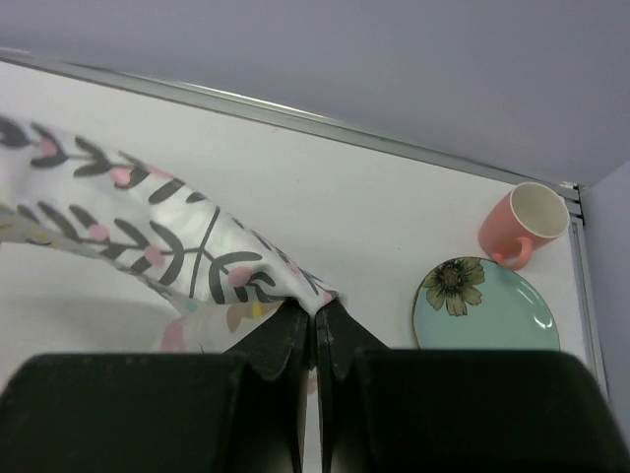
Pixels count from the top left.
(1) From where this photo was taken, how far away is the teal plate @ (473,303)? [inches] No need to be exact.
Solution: about 21 inches
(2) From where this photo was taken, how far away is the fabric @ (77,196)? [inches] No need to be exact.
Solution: about 6 inches
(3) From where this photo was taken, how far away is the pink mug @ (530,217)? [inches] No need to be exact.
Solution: about 21 inches
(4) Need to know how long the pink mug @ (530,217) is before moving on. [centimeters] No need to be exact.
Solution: about 12 centimeters
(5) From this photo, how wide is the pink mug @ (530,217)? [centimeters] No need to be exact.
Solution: about 8 centimeters
